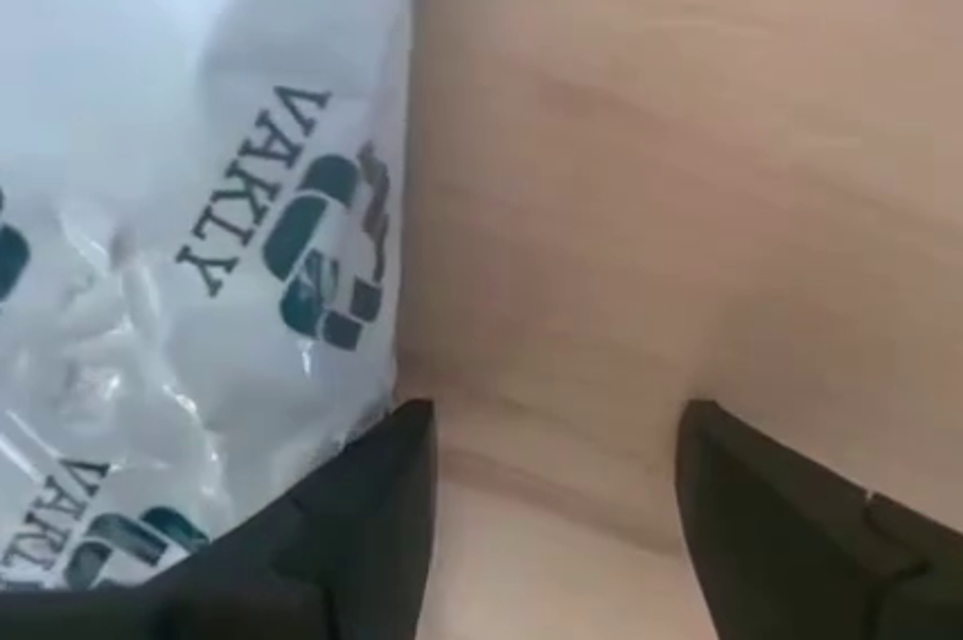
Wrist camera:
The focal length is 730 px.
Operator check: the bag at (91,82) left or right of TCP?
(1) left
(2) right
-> (1)
